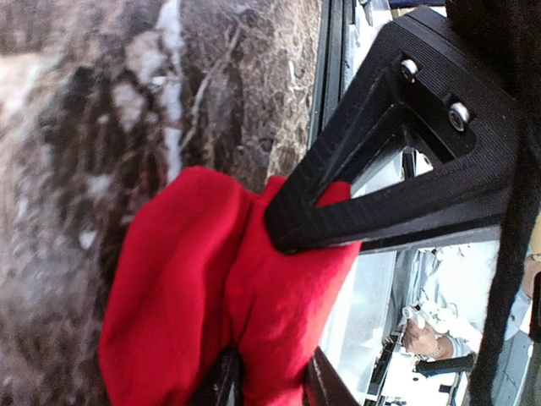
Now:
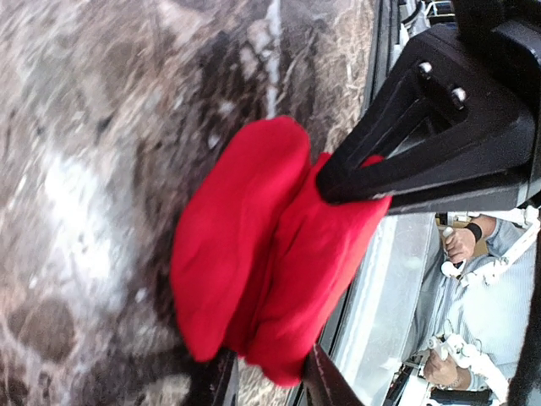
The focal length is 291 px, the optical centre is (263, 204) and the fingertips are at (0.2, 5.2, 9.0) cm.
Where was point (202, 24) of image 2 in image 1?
[43, 72]
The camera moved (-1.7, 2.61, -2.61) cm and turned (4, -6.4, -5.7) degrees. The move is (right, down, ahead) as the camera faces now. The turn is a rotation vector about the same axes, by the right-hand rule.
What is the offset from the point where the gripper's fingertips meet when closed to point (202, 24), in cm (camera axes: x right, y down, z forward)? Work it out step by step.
Same point in image 1: (43, 72)
Lens distortion: too large to triangulate
Depth ~ 7.3 cm
Right of the camera ~ -1.8 cm
Down from the camera ~ -5.3 cm
Offset = (right, down, depth) - fingertips = (-1.8, -5.3, 7.3) - (0.2, 5.2, 9.0) = (-2.0, -10.5, -1.7) cm
Would the fingertips close on that exact spot? no
